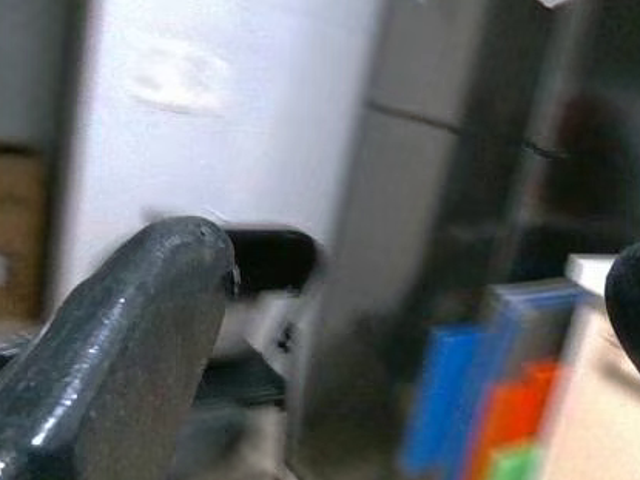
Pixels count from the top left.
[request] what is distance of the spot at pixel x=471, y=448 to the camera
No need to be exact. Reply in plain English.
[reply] The depth of the spot at pixel x=471, y=448 is 102cm.
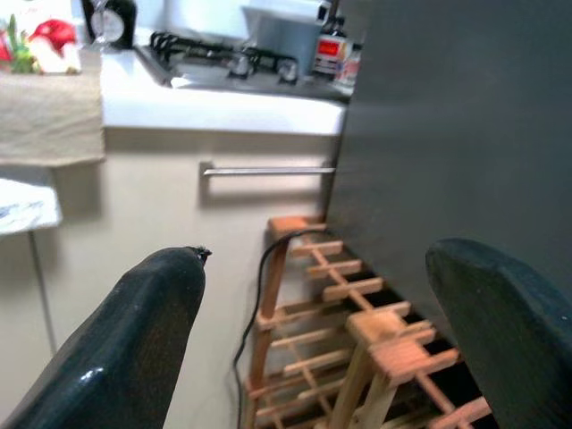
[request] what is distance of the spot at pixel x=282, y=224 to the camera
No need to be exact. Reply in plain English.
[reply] The depth of the spot at pixel x=282, y=224 is 51cm.
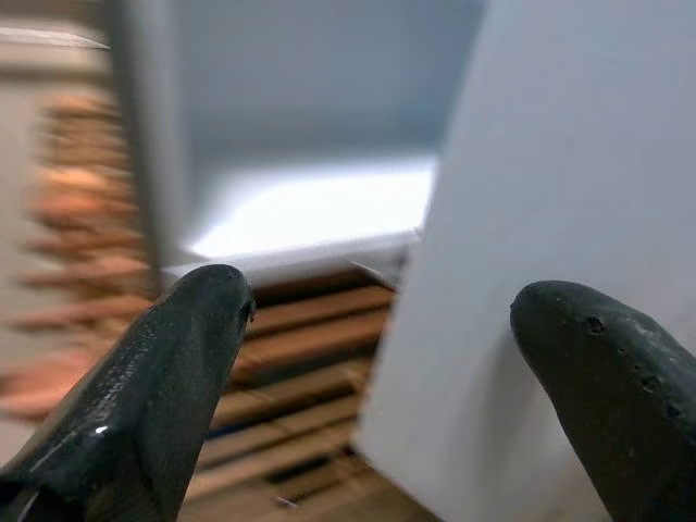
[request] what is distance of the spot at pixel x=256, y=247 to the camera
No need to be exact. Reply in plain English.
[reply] The depth of the spot at pixel x=256, y=247 is 35cm.
